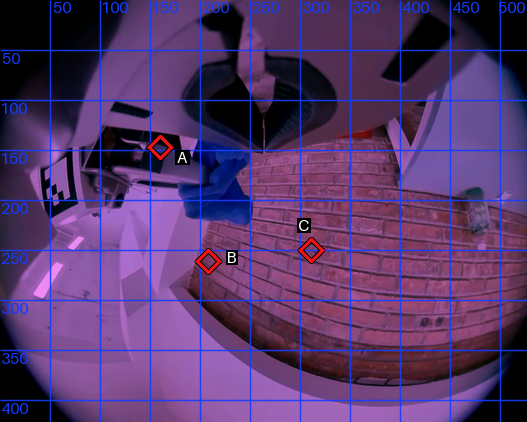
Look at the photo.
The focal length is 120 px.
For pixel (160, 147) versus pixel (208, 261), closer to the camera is pixel (160, 147).
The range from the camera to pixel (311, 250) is 41.8 centimeters.
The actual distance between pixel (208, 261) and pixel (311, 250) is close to 55.7 centimeters.
